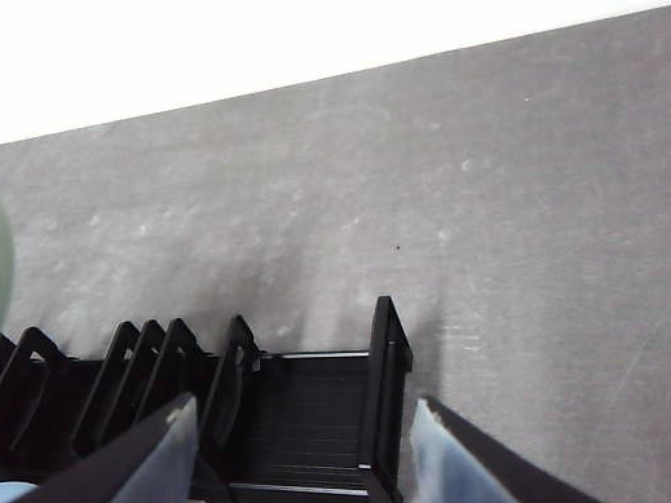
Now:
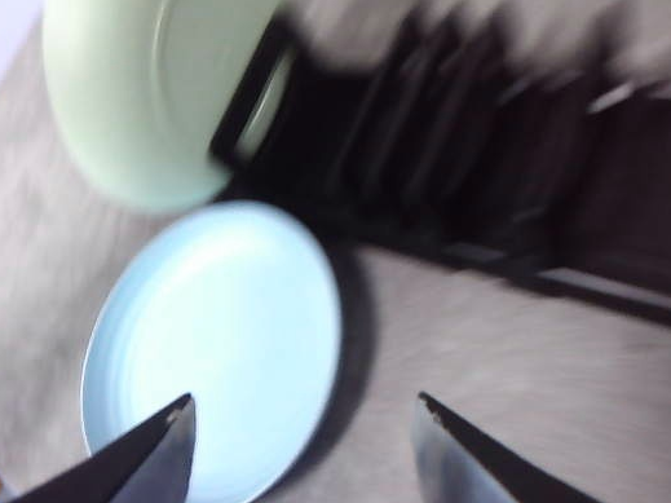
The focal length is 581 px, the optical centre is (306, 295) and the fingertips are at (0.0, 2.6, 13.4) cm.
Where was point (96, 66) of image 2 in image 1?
out of view
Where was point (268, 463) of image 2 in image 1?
out of view
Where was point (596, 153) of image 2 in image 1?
[258, 396]
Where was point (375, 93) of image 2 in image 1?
[104, 373]
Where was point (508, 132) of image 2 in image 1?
[204, 387]
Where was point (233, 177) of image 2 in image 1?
out of view
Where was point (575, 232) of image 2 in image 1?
[248, 455]
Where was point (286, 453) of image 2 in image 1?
out of view
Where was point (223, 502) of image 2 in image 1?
out of view
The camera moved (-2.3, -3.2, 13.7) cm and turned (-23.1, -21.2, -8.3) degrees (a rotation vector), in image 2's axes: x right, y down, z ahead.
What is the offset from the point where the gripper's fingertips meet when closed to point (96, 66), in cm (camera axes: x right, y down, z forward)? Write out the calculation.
In image 1: out of view, so can't triangulate
Depth ≈ 26.2 cm
Right of the camera = (x - centre x) * depth / focal length = (96 - 306) * 26.2 / 581 = -9.5 cm
Down from the camera = (y - centre y) * depth / focal length = (66 - 295) * 26.2 / 581 = -10.3 cm
Offset = (right, down, depth) - fingertips = (-9.5, -10.3, 26.2) - (0.0, 2.6, 13.4) = (-9.5, -12.9, 12.8) cm
Between the fingers? no
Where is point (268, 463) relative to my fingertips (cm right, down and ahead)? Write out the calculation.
In image 1: out of view, so can't triangulate
Depth ≈ 32.4 cm
Right of the camera = (x - centre x) * depth / focal length = (268 - 306) * 32.4 / 581 = -2.1 cm
Down from the camera = (y - centre y) * depth / focal length = (463 - 295) * 32.4 / 581 = 9.4 cm
Offset = (right, down, depth) - fingertips = (-2.1, 9.4, 32.4) - (0.0, 2.6, 13.4) = (-2.1, 6.8, 19.0) cm
Between the fingers? no
